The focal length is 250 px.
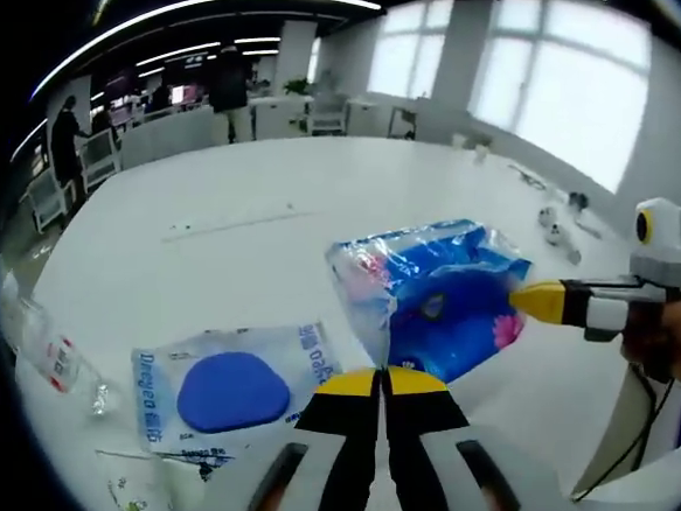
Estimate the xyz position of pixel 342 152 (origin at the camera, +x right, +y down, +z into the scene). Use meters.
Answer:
(0.001, -0.341, 0.771)

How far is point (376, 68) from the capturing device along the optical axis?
3.229 metres

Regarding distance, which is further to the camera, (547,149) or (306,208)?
(547,149)

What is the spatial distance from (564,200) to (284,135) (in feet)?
9.545

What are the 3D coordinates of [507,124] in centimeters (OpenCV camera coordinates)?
(150.1, -126.0, 168.3)

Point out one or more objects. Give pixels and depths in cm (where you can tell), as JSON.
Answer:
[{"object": "blue disc", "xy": [231, 385], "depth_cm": 18.6}, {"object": "water bottle", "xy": [40, 349]}, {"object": "blue tissue pack", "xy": [442, 296], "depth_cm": 13.3}, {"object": "white bench", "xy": [244, 226], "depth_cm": 39.4}]

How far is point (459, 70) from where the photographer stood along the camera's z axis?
6.369 ft

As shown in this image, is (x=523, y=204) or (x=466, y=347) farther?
(x=523, y=204)

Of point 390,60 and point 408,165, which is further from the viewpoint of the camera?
point 390,60

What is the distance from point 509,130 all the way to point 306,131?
7.453ft

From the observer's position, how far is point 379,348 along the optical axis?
0.118 meters

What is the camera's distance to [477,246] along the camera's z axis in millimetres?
166

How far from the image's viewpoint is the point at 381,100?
9.891 ft

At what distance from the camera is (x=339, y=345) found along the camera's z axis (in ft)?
0.800

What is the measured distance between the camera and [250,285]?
298 millimetres

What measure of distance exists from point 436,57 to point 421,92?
0.555m

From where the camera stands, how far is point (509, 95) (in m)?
1.533

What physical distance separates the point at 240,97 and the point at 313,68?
324.5 cm
